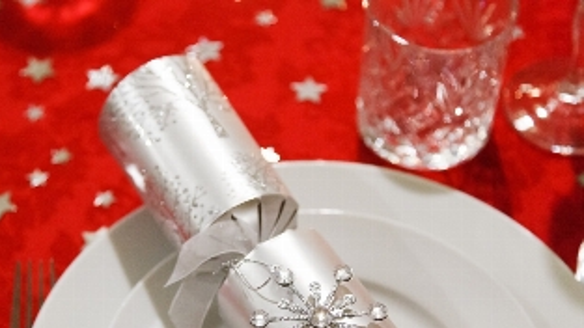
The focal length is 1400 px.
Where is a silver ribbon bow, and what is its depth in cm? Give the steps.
Pixel: (217, 252)
Edge pixels: (170, 317), (275, 194)
Size in the image = √((275 - 170)² + (317 - 194)²) = 162 px
Real size ≈ 6.5 cm
Depth = focal length × real size / size in the image = 1400 × 6.5 / 162 = 56.2 cm
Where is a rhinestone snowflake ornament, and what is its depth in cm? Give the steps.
Pixel: (318, 319)
Edge pixels: (256, 310), (387, 317)
Size in the image = √((387 - 256)² + (317 - 310)²) = 131 px
Real size ≈ 4.9 cm
Depth = focal length × real size / size in the image = 1400 × 4.9 / 131 = 52.4 cm
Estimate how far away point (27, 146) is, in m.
0.704
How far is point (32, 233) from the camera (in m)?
0.668
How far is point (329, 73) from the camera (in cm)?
71.8
